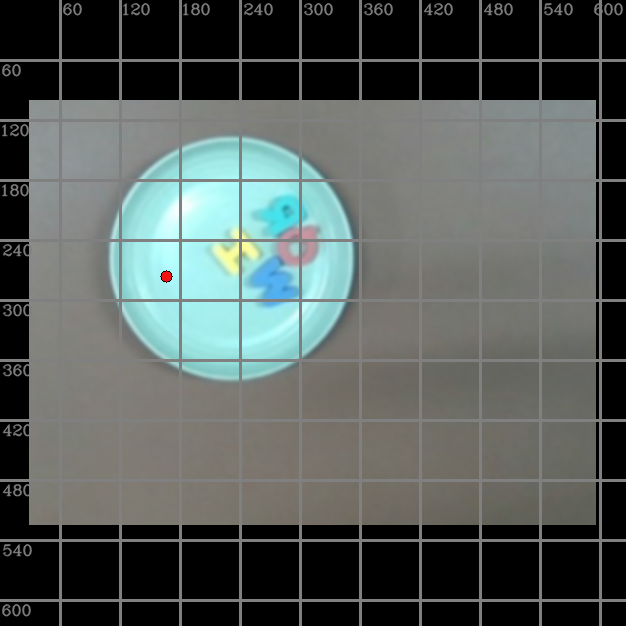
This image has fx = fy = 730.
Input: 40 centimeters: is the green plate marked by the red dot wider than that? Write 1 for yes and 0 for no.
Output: 0
